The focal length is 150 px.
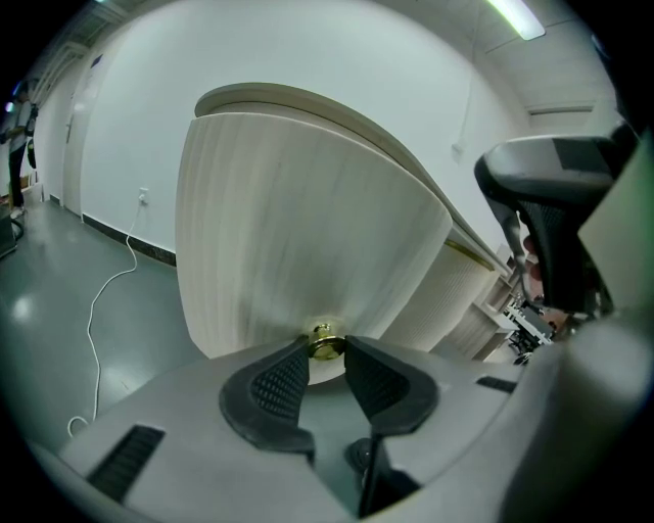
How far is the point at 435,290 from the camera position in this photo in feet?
1.77

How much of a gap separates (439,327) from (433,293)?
17.6cm

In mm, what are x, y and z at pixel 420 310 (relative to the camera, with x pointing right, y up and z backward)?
(402, -209, -576)

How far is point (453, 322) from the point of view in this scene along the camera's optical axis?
0.55 m

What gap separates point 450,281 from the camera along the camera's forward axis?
502mm

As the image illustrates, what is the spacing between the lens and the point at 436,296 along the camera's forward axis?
537 mm

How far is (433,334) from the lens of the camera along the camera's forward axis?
57.6 cm

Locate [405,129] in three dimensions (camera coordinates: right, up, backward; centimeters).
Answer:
(42.5, 70.2, -61.9)

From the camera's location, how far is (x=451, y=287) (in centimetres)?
50.4

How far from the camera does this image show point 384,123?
0.60m

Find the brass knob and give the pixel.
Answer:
[325, 343]

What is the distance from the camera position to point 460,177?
736mm
